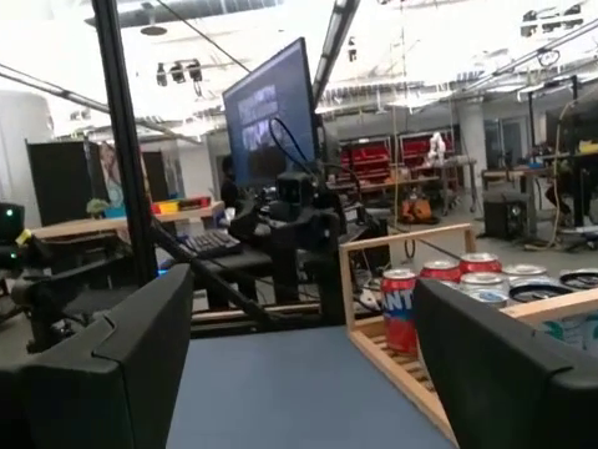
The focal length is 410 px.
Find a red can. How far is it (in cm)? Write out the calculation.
Pixel: (479, 262)
Opposite edges: (460, 264), (498, 261)
Span in the image = sqrt((498 - 460)^2 + (264 - 261)^2) = 38 px
Actual span ≈ 5.2 cm
Depth = focal length * actual span / span in the image = 410 * 5.2 / 38 = 56.1 cm
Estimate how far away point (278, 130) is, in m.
1.40
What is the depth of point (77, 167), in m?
3.55
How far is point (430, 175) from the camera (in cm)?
538.1
